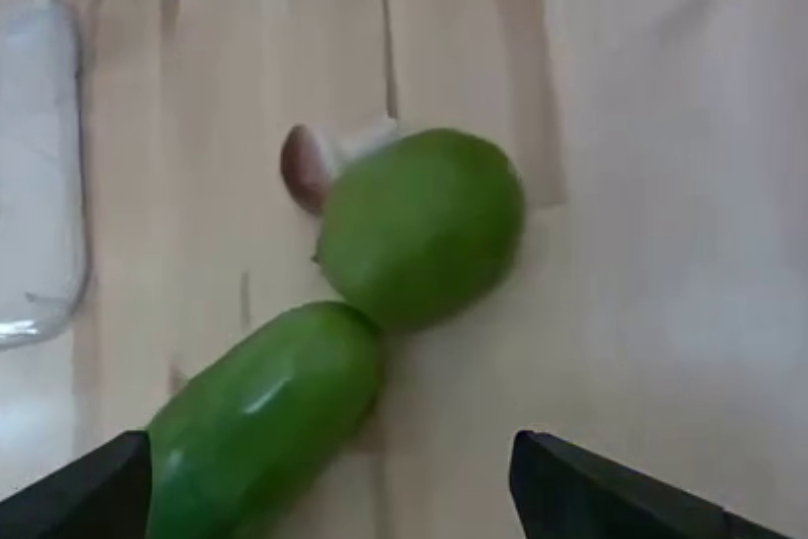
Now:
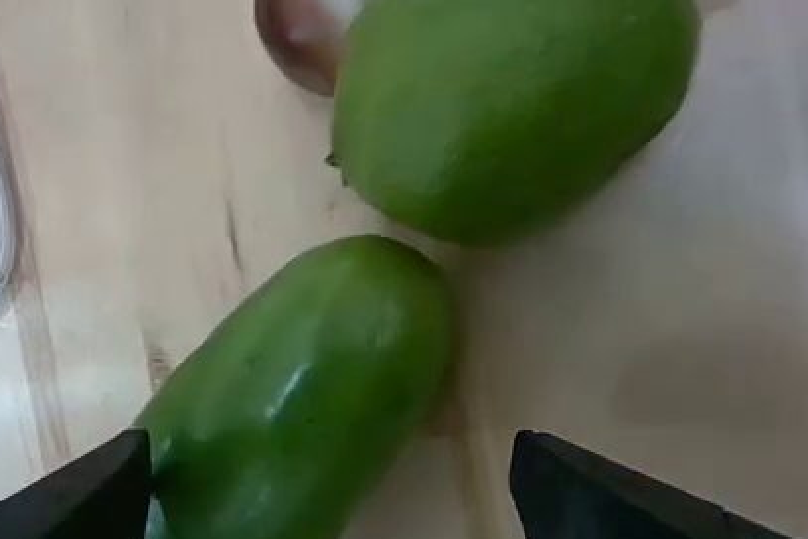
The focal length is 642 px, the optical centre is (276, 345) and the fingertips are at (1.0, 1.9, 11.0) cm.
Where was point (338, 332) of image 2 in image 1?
[302, 365]
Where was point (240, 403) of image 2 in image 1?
[233, 403]
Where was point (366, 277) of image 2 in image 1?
[329, 328]
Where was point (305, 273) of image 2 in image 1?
[290, 320]
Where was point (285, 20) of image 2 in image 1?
[299, 172]
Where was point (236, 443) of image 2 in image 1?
[226, 429]
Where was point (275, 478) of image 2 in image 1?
[248, 456]
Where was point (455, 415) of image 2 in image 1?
[378, 441]
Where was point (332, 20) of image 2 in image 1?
[326, 177]
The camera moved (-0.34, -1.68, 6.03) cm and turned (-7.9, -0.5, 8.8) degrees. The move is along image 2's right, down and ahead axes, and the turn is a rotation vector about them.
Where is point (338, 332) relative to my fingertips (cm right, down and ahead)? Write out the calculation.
In image 1: (302, 365)
Lens distortion: small
Corrected for the turn = (302, 365) rotated by (7.9, 0.5, -8.8) degrees = (304, 272)
Shift in y = 272 - 332 = -60 px
Pixels from centre = 272 - 345 = -73 px
Depth = (focal length * move down - pixels from centre * move ahead) / shift = (642 * (-1.68) - (-73) * 6.03) / (-60) = (-1078.56 - (-440.19)) / (-60) = -638.37 / (-60) = 10.6 cm
Right of the camera = (x - centre x) * depth / focal length = (338 - 276) * 10.6 / 642 = 1.0 cm
Down from the camera = (y - centre y) * depth / focal length = (332 - 345) * 10.6 / 642 = -0.2 cm
Offset = (right, down, depth) - fingertips = (1.0, -0.2, 10.6) - (1.0, 1.9, 11.0) = (0.0, -2.1, -0.4) cm
Between the fingers? no
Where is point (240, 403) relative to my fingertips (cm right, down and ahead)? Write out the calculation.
In image 1: (233, 403)
Lens distortion: small
Corrected for the turn = (233, 403) rotated by (7.9, 0.5, -8.8) degrees = (241, 320)
Shift in y = 320 - 403 = -83 px
Pixels from centre = 320 - 345 = -25 px
Depth = (focal length * move down - pixels from centre * move ahead) / shift = (642 * (-1.68) - (-25) * 6.03) / (-83) = (-1078.56 - (-150.75)) / (-83) = -927.81 / (-83) = 11.2 cm
Right of the camera = (x - centre x) * depth / focal length = (240 - 276) * 11.2 / 642 = -0.6 cm
Down from the camera = (y - centre y) * depth / focal length = (403 - 345) * 11.2 / 642 = 1.0 cm
Offset = (right, down, depth) - fingertips = (-0.6, 1.0, 11.2) - (1.0, 1.9, 11.0) = (-1.6, -0.9, 0.2) cm
Between the fingers? maybe
